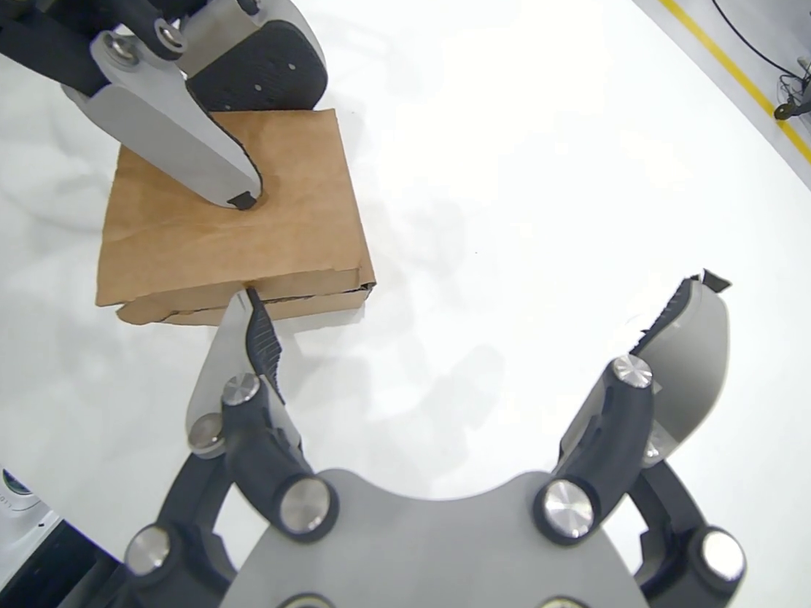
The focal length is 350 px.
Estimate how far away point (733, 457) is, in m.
0.284
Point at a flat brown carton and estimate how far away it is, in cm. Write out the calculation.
Location: (236, 239)
Edges: (103, 230), (357, 206)
Apparent span = √((357 − 103)² + (230 − 206)²) = 255 px
Physical span ≈ 8.5 cm
Distance from the camera = focal length × physical span / apparent span = 350 × 8.5 / 255 = 11.7 cm
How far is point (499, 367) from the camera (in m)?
0.240
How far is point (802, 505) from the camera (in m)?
0.300
